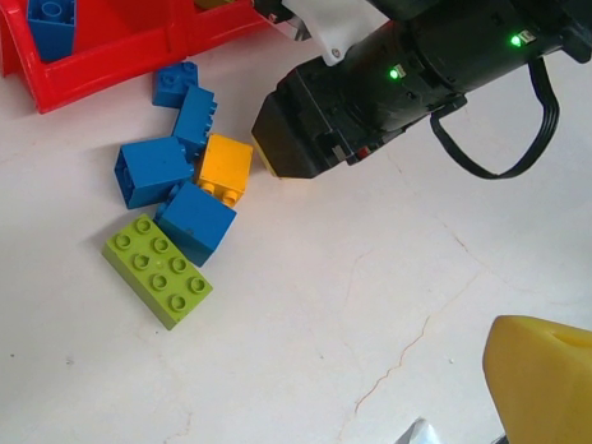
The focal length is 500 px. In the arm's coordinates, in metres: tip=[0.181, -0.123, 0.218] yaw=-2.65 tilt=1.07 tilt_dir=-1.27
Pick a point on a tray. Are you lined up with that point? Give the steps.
Tray: at (86, 73)
Going straight down, the gripper lands at: (102, 436)
Offset right in the image ~ -0.042 m
Offset up in the image ~ 0.205 m
Image right, in the arm's axes = (cos(yaw), sin(yaw)) = (cos(-2.65), sin(-2.65)) = (-0.882, -0.472)
Image up, in the arm's axes = (-sin(yaw), cos(yaw)) = (0.472, -0.882)
Move = offset right * image right + offset up * image up = -0.042 * (-0.882, -0.472) + 0.205 * (0.472, -0.882) = (0.134, -0.161) m
Goal = tip + move = (0.181, -0.123) + (0.134, -0.161) = (0.315, -0.284) m
Distance to move = sqrt(0.134**2 + (-0.161)**2) = 0.209 m
Lined up (within 0.02 m)? 0.209 >= 0.02, so no
